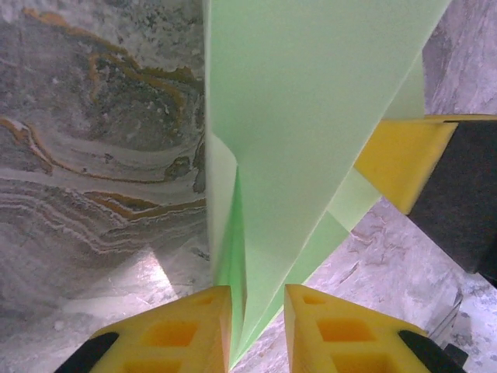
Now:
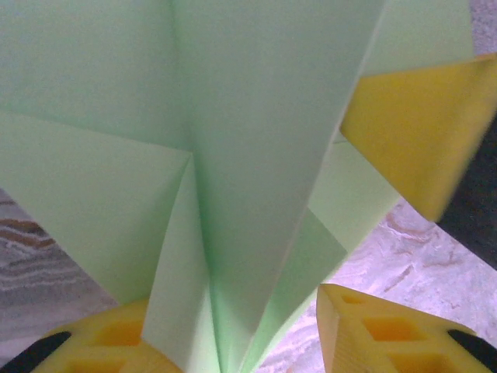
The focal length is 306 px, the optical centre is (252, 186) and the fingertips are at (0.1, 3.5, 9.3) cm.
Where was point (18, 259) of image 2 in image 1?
[115, 227]
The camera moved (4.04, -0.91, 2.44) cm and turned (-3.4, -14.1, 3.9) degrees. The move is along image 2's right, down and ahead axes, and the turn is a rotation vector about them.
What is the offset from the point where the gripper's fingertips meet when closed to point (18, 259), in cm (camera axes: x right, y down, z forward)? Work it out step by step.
In image 1: (115, 227)
Lens distortion: small
Corrected for the turn = (115, 227) rotated by (3.4, 14.1, -3.9) degrees = (201, 212)
Shift in x = 201 - 18 = 183 px
Pixels from centre = 201 - 252 = -51 px
Depth = (focal length * move right - pixels from centre * move ahead) / shift = (306 * 4.04 - (-51) * 2.44) / 183 = (1236.24 - (-124.44)) / 183 = 1360.68 / 183 = 7.4 cm
Right of the camera = (x - centre x) * depth / focal length = (18 - 252) * 7.4 / 306 = -5.7 cm
Down from the camera = (y - centre y) * depth / focal length = (259 - 186) * 7.4 / 306 = 1.8 cm
Offset = (right, down, depth) - fingertips = (-5.7, 1.8, 7.4) - (0.1, 3.5, 9.3) = (-5.8, -1.7, -1.9) cm
Between the fingers? no
